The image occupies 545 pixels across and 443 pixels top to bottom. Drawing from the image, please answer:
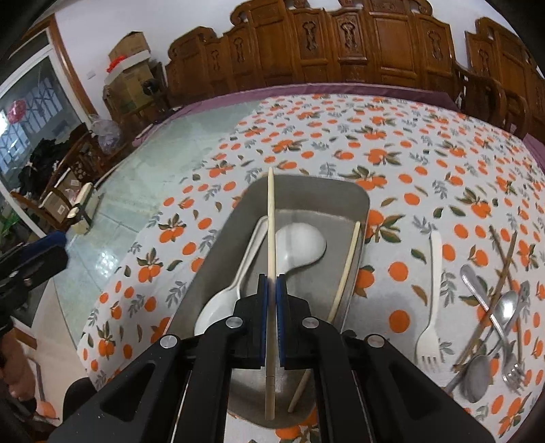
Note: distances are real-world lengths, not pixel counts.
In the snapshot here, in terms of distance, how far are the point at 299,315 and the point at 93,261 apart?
455 mm

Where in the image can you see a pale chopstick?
(271, 211)

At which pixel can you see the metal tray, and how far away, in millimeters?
(341, 190), 196 millimeters

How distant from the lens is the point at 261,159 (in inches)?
13.51

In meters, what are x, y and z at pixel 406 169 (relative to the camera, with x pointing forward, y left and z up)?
(0.249, -0.195, 0.088)

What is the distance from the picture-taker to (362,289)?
0.174m

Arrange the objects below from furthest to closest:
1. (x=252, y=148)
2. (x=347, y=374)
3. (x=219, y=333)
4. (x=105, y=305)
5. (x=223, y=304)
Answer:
1. (x=252, y=148)
2. (x=105, y=305)
3. (x=223, y=304)
4. (x=219, y=333)
5. (x=347, y=374)

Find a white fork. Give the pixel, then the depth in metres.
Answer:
(433,300), 0.143 metres

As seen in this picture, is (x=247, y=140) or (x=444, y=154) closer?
(x=444, y=154)

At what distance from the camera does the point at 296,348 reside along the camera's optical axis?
70 millimetres

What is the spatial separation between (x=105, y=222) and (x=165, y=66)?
1.771 meters

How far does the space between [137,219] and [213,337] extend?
38.0 centimetres

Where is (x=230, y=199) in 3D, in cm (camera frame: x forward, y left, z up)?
(29.9, 6.0, 4.5)

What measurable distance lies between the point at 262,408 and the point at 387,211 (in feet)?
0.785

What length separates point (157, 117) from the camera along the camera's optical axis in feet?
4.636

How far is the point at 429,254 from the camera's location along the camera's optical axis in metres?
0.170

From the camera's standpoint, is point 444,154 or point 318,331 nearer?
point 318,331

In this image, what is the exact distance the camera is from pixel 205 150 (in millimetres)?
442

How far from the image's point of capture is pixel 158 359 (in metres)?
0.054

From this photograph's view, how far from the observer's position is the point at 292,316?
0.287 feet
